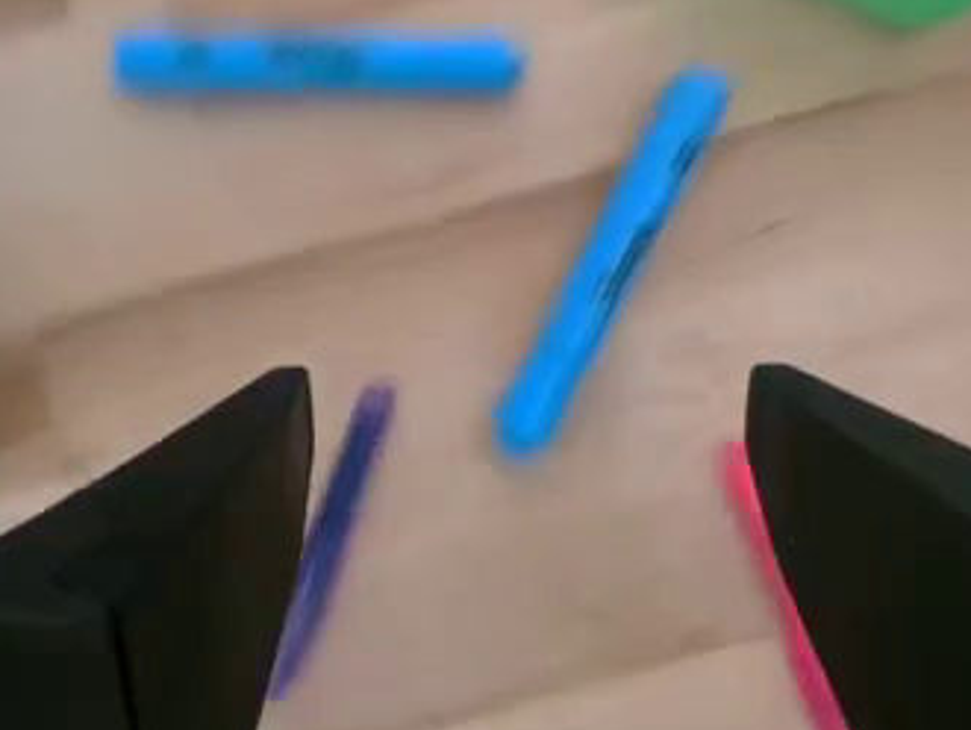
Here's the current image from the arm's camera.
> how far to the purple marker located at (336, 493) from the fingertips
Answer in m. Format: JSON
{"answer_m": 0.175}
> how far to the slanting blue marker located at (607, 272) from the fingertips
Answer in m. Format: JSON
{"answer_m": 0.161}
